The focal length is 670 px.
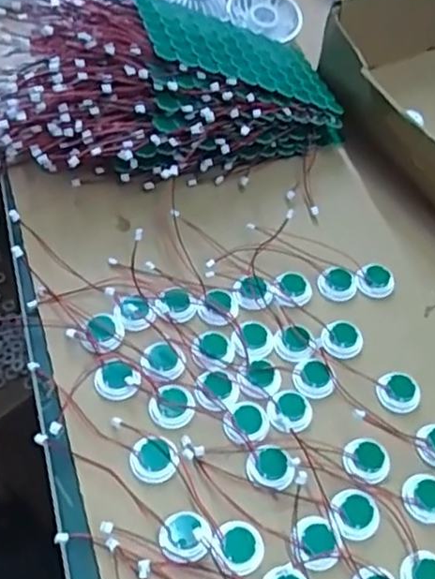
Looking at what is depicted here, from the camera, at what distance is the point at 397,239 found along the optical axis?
0.43 meters

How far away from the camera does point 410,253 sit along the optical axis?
421 millimetres

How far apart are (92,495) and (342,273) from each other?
18.8cm

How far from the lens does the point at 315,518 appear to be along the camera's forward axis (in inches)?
12.11

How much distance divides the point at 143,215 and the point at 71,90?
0.08 meters

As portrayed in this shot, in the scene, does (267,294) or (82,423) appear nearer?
(82,423)

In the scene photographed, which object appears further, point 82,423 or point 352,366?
point 352,366

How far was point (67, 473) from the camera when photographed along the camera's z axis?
31.9cm

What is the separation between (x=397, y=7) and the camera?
482 millimetres

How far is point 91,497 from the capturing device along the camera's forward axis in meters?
0.32

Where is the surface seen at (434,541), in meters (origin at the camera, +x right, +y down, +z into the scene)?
(0.101, 0.118, 0.311)

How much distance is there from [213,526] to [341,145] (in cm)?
28.2

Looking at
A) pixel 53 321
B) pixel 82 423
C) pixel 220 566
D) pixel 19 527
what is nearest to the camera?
pixel 220 566

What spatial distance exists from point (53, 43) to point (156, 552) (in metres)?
0.28

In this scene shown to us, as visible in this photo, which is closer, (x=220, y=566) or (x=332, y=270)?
(x=220, y=566)

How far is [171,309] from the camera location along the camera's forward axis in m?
0.37

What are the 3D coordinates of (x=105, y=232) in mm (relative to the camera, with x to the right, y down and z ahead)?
(-67, -34, 401)

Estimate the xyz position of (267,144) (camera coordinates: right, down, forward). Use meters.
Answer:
(0.033, -0.095, 0.436)

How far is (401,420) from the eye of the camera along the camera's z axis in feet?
1.15

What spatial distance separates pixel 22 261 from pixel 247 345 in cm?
12.8

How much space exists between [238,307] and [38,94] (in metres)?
0.16

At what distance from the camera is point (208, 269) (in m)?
0.38

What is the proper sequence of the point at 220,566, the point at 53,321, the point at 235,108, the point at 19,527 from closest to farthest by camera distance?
the point at 220,566 → the point at 53,321 → the point at 235,108 → the point at 19,527
